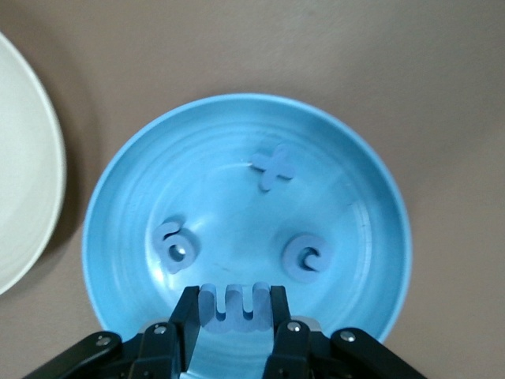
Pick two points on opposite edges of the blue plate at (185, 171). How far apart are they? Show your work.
Real size ≈ 19.1 cm
Edges: (86, 215), (406, 217)
Size in the image = √((406 − 86)² + (217 − 215)²) = 320 px
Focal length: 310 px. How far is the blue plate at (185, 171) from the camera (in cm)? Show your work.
Depth = focal length × real size ÷ size in the image = 310 × 19.1 ÷ 320 = 18.5 cm
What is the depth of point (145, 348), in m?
0.103
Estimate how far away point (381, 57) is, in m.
0.194
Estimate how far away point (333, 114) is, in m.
0.200
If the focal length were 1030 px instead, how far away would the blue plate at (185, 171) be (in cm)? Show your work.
Depth = focal length × real size ÷ size in the image = 1030 × 19.1 ÷ 320 = 61.5 cm
